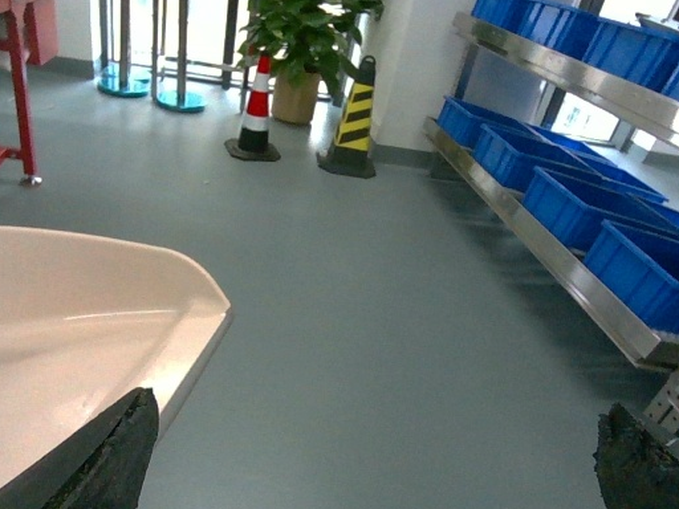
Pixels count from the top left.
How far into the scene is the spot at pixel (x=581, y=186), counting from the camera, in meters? 2.14 meters
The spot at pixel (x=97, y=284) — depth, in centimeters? 28 centimeters
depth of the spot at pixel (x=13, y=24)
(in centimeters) 191 centimeters
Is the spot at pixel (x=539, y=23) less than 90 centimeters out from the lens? No
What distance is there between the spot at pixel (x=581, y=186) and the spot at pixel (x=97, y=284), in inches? 86 inches
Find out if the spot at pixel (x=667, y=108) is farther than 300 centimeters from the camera No
